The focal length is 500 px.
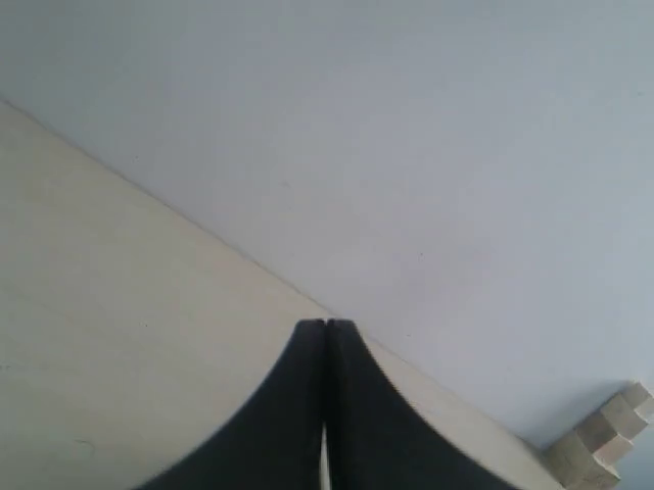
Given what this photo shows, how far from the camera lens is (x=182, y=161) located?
2.136 feet

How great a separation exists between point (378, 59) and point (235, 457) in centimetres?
60.2

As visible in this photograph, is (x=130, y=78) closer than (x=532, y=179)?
Yes

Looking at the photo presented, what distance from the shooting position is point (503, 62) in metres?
0.631

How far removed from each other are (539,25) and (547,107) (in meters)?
0.106

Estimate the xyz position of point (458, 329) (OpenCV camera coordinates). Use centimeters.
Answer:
(21.4, 17.3, 81.2)

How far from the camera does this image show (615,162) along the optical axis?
706mm

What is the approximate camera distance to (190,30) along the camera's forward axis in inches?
23.03

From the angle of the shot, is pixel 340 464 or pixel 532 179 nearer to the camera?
pixel 340 464

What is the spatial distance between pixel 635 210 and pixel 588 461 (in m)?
0.472

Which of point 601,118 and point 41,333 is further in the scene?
point 601,118

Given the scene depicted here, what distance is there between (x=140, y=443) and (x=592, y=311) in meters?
0.727

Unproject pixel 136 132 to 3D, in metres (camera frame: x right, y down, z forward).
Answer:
(-0.235, -0.112, 0.629)

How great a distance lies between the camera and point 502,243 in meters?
0.748

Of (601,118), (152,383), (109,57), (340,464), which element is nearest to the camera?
(340,464)

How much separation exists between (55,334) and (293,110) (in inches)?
14.69

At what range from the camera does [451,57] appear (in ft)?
2.041

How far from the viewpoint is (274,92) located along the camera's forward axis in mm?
624

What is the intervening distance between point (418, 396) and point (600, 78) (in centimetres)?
51.2

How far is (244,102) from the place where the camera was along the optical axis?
2.053 ft

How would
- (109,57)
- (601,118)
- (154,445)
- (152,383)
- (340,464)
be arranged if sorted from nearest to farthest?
(340,464)
(154,445)
(152,383)
(109,57)
(601,118)

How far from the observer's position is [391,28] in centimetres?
60.1

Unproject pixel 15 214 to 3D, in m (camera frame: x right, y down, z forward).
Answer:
(-0.283, -0.007, 0.464)
